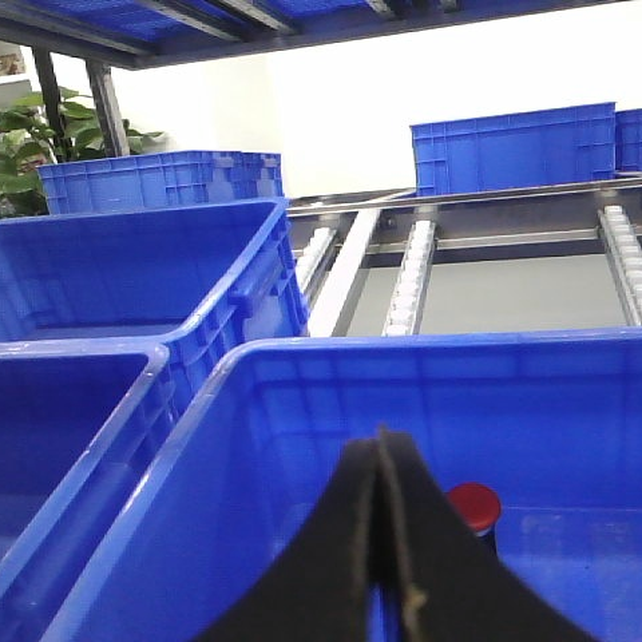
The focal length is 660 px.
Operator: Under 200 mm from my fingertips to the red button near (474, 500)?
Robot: no
